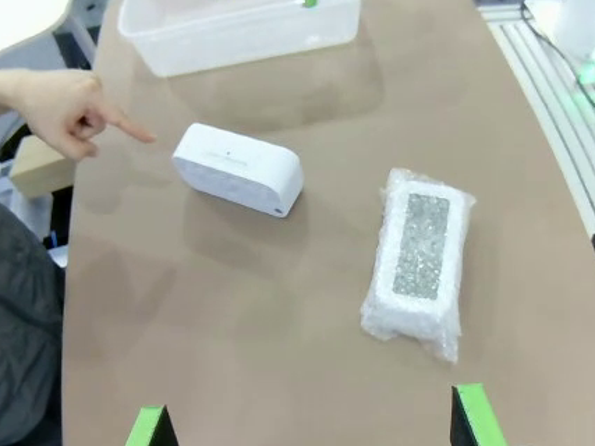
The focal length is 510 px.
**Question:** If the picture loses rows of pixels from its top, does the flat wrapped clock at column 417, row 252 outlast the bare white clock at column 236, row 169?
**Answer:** yes

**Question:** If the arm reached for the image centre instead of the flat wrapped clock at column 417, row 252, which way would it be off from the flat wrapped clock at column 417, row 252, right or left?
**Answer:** left

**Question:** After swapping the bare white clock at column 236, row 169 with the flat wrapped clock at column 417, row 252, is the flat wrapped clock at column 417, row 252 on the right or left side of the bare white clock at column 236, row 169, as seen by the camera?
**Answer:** left

